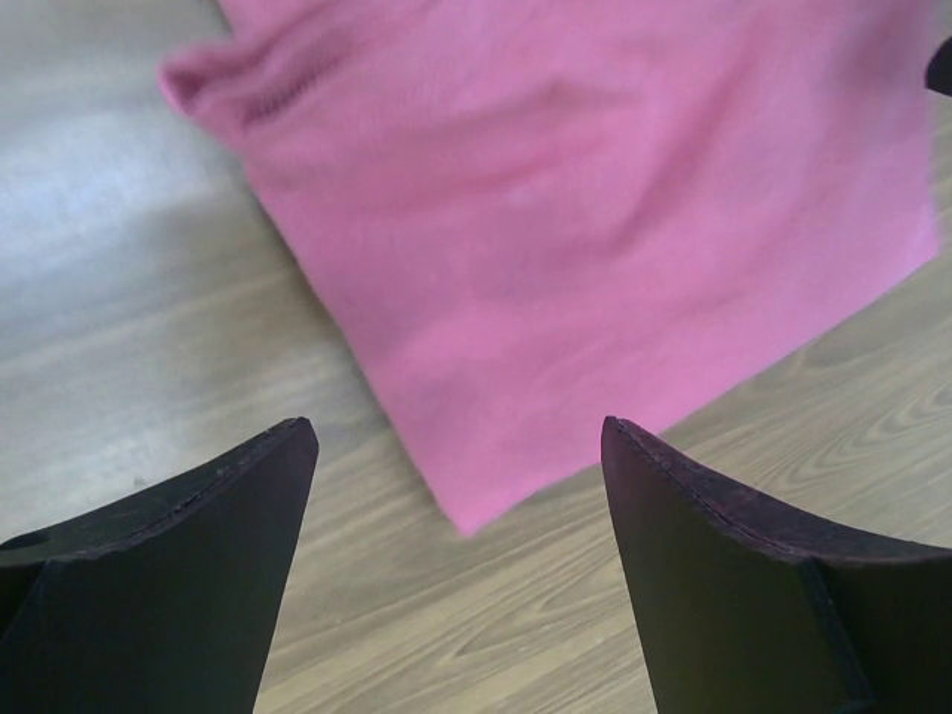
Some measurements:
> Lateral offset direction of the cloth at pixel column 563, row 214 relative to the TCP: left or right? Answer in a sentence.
In the photo, the cloth at pixel column 563, row 214 is found to the right of the gripper.
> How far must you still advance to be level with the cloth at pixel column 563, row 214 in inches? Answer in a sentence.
The axial distance from the jaws to the cloth at pixel column 563, row 214 is 3.6 inches.
